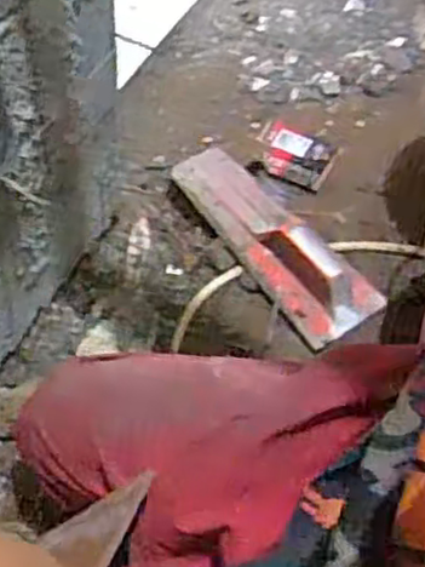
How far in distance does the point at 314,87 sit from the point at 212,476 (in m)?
0.741

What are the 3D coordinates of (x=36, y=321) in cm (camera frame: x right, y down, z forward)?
(-20.0, 4.4, 94.5)

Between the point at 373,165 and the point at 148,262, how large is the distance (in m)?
0.329

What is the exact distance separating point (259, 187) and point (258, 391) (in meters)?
0.461

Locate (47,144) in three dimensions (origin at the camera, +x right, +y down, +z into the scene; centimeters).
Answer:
(-15.2, -12.7, 76.6)

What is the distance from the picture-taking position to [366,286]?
39.33 inches

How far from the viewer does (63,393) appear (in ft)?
2.382

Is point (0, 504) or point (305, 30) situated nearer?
point (0, 504)

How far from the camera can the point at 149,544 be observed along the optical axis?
2.018 feet

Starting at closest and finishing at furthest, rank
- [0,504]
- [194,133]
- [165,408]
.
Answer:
[165,408] < [0,504] < [194,133]

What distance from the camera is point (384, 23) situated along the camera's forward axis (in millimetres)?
1291

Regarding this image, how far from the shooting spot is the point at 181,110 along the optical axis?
1161mm

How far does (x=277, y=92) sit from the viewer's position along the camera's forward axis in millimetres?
1204

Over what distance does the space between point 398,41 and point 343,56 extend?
0.087m

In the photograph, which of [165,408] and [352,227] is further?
[352,227]

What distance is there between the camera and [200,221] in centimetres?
103.6

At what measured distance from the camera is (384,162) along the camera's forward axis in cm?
111.6

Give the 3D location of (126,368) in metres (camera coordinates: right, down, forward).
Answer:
(-0.075, 0.074, 0.724)

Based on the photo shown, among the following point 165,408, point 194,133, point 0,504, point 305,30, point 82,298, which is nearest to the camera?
point 165,408

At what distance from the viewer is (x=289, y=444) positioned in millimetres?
613

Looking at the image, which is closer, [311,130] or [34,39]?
[34,39]

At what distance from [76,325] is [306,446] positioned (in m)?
0.419

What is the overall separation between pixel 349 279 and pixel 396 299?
2.27 inches
